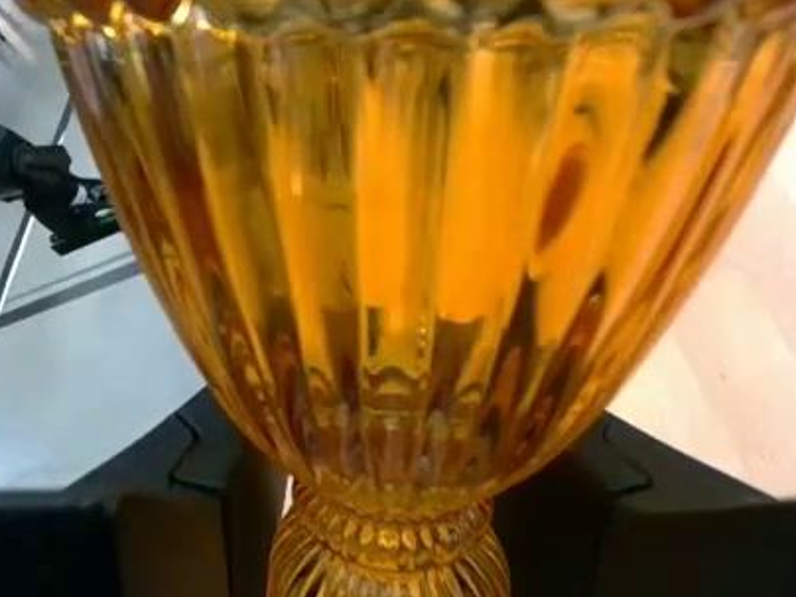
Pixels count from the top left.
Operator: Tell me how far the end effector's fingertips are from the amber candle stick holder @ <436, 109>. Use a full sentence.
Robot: Measured at the fingertips, my distance to the amber candle stick holder @ <436, 109> is 68 mm.
